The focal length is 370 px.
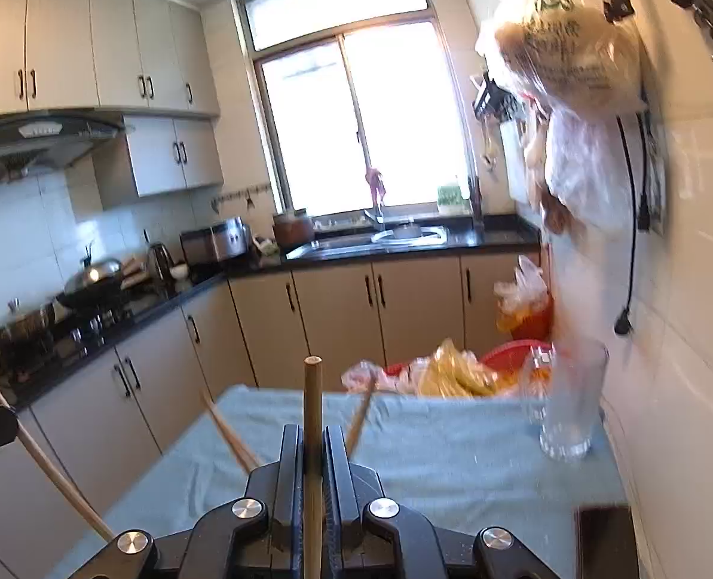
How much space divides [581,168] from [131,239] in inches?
79.17

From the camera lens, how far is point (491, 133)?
1.62 metres

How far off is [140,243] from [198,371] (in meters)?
0.89

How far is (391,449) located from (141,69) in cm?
191.5

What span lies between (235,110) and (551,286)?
194.7 cm

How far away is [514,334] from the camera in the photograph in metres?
1.24

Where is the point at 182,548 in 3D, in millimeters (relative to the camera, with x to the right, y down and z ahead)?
(-35, 53, 56)

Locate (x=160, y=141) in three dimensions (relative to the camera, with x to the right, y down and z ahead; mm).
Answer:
(-971, -808, 1598)

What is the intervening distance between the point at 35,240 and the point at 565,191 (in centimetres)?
184.7

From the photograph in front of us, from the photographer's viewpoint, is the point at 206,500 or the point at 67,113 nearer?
the point at 206,500

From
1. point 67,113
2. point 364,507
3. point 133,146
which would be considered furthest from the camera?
point 133,146

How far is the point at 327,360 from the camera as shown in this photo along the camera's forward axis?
1730 millimetres

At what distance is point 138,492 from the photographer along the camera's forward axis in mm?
422

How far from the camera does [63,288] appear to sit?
1.28 meters

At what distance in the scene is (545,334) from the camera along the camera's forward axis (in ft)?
3.98

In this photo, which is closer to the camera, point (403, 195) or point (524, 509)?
point (524, 509)

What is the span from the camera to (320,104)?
1.99 meters

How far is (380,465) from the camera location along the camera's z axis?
0.46 meters

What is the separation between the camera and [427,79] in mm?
1786

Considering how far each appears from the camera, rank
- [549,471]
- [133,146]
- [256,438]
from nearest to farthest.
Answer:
[549,471]
[256,438]
[133,146]

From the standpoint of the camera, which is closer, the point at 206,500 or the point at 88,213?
the point at 206,500

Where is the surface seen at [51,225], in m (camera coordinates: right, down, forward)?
(-1.357, -0.355, 1.231)

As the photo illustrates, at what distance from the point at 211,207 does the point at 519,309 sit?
1912 mm
